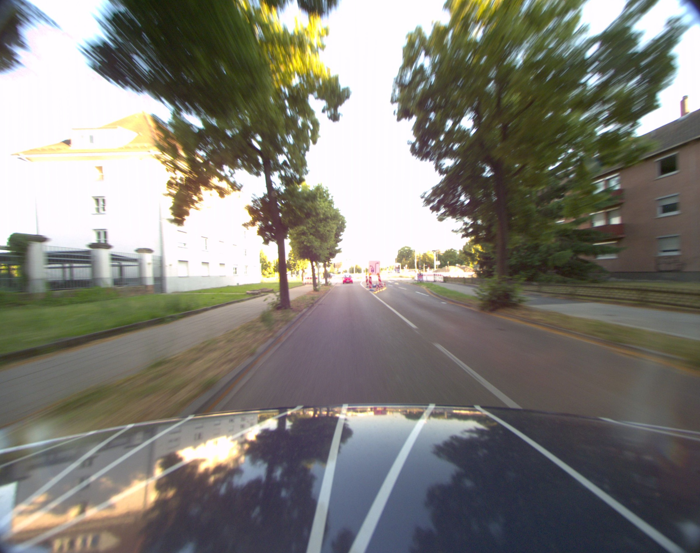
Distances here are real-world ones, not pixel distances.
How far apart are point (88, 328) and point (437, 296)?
15577 mm

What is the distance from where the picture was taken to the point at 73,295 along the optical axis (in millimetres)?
13726

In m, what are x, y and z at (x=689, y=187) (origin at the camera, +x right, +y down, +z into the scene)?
(21.92, -5.74, 16.94)

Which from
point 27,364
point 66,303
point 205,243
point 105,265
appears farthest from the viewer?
point 205,243

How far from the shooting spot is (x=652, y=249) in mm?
19126

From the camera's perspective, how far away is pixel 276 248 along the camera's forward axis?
11.1m

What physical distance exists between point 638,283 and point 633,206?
6.47 m

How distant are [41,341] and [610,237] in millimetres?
32260

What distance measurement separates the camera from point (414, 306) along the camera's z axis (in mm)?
12336

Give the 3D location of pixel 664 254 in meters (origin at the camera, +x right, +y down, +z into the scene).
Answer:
(22.15, -1.58, 18.51)

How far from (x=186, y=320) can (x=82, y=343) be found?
3.65 m

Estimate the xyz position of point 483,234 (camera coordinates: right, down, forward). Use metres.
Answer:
(5.92, -1.85, 11.47)

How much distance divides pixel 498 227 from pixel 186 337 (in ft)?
34.8

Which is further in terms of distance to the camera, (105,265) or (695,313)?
(105,265)

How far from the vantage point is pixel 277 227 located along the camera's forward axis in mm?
10078

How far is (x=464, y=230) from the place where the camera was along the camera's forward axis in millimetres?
11223

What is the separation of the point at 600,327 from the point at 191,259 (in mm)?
28162

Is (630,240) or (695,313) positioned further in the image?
(630,240)

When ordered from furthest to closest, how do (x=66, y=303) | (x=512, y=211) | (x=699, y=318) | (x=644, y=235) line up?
1. (x=644, y=235)
2. (x=66, y=303)
3. (x=512, y=211)
4. (x=699, y=318)

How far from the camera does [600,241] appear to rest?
69.2 feet

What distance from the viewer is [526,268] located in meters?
20.2

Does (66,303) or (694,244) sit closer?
(66,303)

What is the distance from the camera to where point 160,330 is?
25.4 feet
